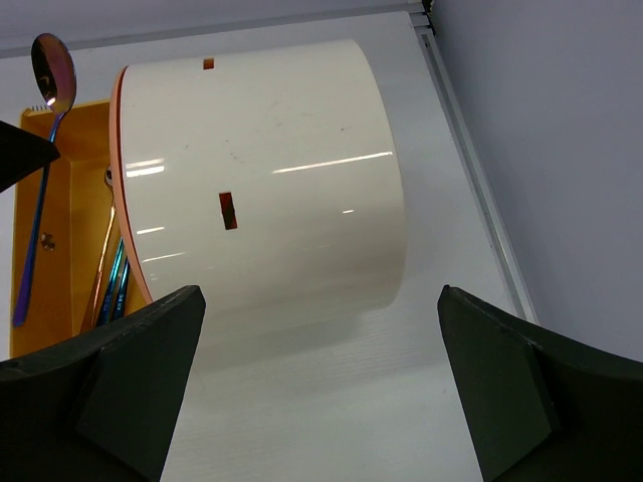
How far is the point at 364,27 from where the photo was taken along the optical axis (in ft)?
1.966

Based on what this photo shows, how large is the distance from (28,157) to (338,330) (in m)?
0.321

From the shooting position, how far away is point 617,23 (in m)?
0.337

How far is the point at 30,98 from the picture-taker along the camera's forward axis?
547 millimetres

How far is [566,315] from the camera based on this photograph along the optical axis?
44.4 cm

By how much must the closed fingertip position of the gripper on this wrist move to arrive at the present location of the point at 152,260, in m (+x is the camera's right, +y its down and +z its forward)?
(-0.094, -0.009, 0.076)

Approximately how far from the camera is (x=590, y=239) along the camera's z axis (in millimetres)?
397

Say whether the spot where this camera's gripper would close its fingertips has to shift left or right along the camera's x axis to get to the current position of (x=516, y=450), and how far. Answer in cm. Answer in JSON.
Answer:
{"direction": "right", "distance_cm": 4.5}

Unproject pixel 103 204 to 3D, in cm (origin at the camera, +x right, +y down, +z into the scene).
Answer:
(-20.8, -3.4, 38.2)

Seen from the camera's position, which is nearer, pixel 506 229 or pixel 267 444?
pixel 267 444

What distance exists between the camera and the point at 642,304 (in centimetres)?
35.4

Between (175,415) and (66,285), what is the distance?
0.281m

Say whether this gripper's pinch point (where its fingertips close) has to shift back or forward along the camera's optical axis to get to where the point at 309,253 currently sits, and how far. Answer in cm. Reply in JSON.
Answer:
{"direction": "forward", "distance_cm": 9.5}

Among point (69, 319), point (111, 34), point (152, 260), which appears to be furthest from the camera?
point (111, 34)

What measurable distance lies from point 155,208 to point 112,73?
1.490 ft

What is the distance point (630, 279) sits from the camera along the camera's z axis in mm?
361

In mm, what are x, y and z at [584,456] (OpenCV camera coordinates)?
(46, 37, 67)

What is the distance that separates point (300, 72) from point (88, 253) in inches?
10.14

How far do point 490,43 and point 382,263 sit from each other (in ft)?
1.326

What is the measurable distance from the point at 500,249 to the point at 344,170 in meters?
0.339

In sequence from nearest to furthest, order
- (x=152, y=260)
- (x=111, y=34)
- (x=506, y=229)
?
(x=152, y=260) < (x=506, y=229) < (x=111, y=34)

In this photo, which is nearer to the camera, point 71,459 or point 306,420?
point 71,459

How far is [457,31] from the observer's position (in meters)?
0.572

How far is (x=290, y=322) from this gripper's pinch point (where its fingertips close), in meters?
0.154

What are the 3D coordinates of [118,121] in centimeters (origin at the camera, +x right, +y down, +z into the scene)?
(-12.0, -7.1, 23.6)

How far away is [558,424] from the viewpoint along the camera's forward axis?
0.240 ft

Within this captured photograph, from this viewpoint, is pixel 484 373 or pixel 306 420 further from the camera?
pixel 306 420
